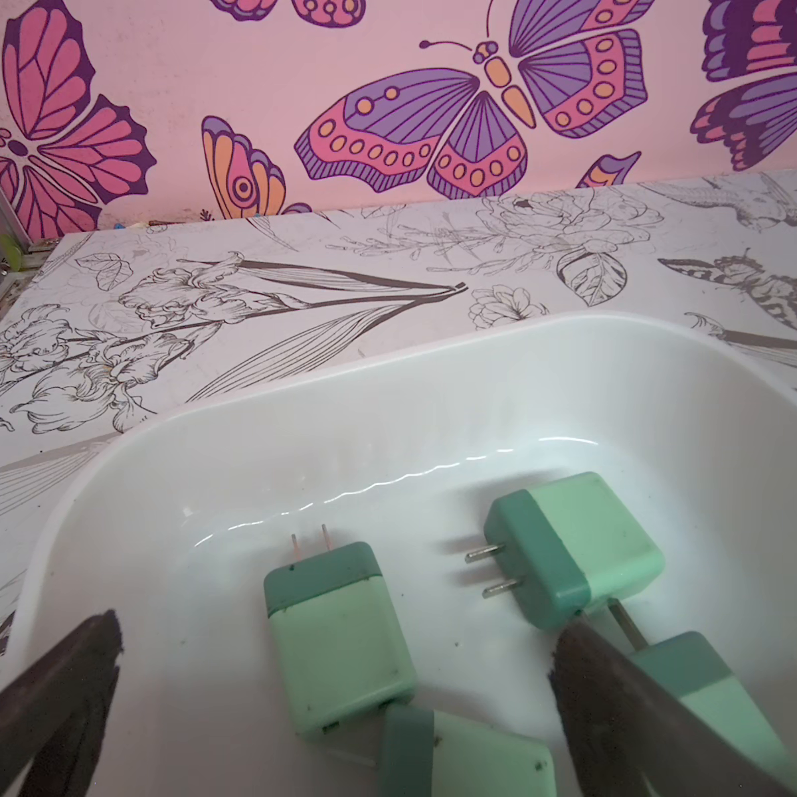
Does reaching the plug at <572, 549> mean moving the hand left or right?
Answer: right
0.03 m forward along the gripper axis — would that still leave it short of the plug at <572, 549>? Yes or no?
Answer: yes
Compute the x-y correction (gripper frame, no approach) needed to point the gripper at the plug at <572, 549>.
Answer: right 0.082 m / down 0.029 m
